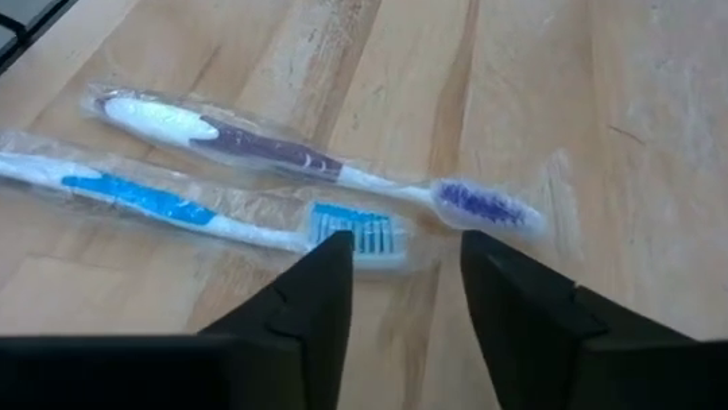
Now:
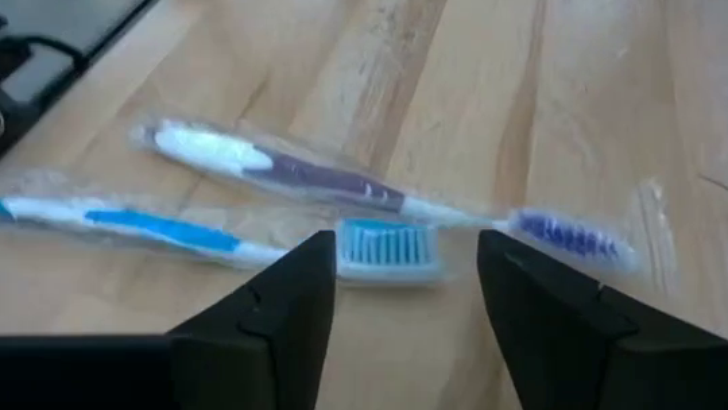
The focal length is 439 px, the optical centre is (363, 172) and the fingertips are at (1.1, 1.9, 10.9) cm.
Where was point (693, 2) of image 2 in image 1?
out of view
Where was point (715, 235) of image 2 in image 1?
[618, 176]
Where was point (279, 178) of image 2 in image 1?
[224, 148]
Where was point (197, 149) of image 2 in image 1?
[145, 119]
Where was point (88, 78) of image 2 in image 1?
[33, 52]
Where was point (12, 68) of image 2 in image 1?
out of view
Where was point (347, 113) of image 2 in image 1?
[295, 81]
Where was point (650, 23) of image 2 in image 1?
out of view
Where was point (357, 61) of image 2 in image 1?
[306, 30]
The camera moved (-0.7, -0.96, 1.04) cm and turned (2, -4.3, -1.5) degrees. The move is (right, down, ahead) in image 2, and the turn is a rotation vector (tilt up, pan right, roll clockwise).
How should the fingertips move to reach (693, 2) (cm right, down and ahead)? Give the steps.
In image 1: out of view, so can't triangulate
Depth ≈ 18.5 cm
Right of the camera ≈ 14.1 cm
Down from the camera ≈ -7.3 cm
From the fingertips = (right, down, depth) − fingertips = (14.1, -7.3, 18.5) − (1.1, 1.9, 10.9) = (13.0, -9.2, 7.6) cm
Would the fingertips close on that exact spot? no
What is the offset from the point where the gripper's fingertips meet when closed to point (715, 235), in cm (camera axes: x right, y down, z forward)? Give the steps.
In image 1: (618, 176)
Lens distortion: small
With the camera's turn undone = (618, 176) rotated by (-2, 4.3, 1.5) degrees = (664, 199)
Parallax in x = 664 − 715 = -51 px
Pixels from centre = 664 − 363 = 301 px
Depth = (focal length × move right − pixels from centre × move ahead) / parallax = (439 × (-0.7) − 301 × 1.04) / (-51) = (-307.3 − 313.04) / (-51) = -620.34 / (-51) = 12.2 cm
Right of the camera = (x − centre x) × depth / focal length = (715 − 363) × 12.2 / 439 = 9.8 cm
Down from the camera = (y − centre y) × depth / focal length = (235 − 172) × 12.2 / 439 = 1.8 cm
From the fingertips = (right, down, depth) − fingertips = (9.8, 1.8, 12.2) − (1.1, 1.9, 10.9) = (8.7, -0.1, 1.3) cm
Would the fingertips close on that exact spot? no
